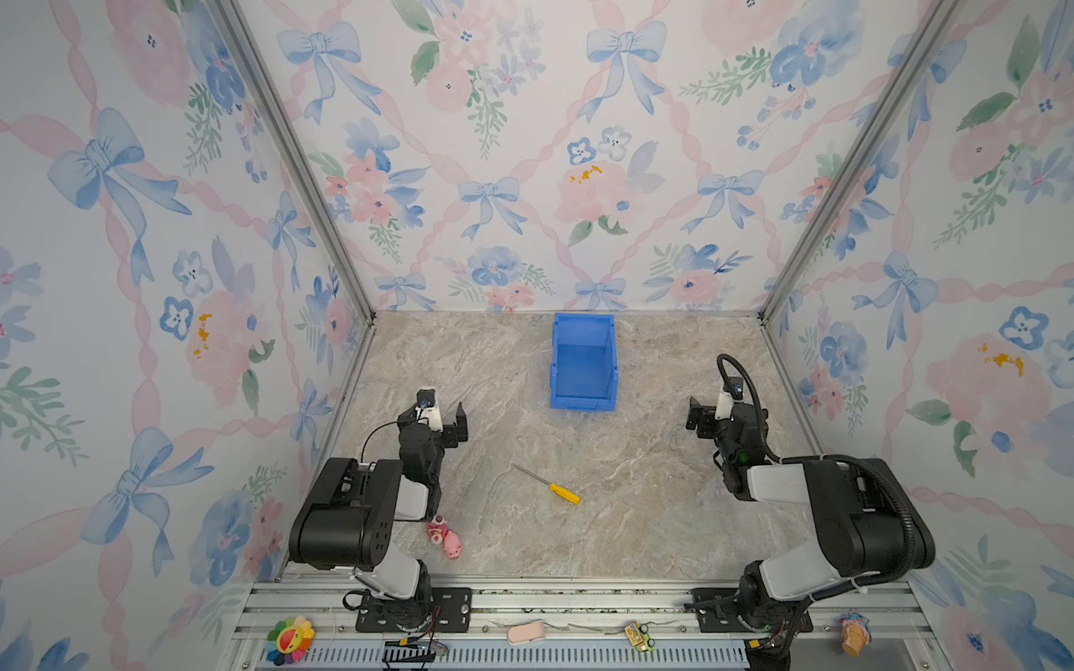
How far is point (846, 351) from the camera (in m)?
0.944
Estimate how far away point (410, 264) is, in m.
1.130
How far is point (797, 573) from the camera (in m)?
0.580
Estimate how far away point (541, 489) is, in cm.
90.1
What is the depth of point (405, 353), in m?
1.136
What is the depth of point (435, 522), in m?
0.804
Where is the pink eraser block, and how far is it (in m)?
(520, 633), 0.718 m
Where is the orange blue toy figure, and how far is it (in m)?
(856, 629), 0.711 m
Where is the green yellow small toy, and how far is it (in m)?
(637, 634), 0.711 m
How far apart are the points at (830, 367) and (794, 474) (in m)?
0.549
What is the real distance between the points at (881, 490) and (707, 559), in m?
0.411
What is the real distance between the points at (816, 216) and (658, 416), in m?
0.606
